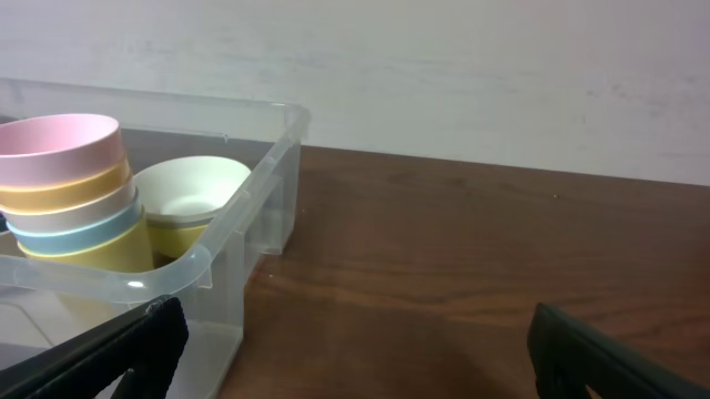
What left-right shift would put the TCP in line with the yellow cup at pixel 124,254, in inches? Count right as positive. -6.3
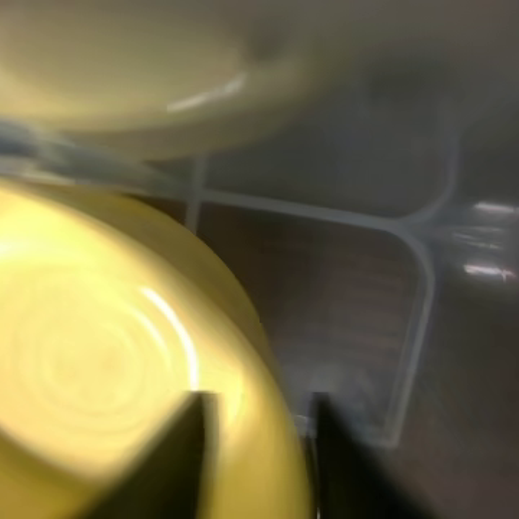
What left-right shift would put the TCP in line with the yellow bowl at pixel 10,338, in inches? Use signs: + is right. -2.8
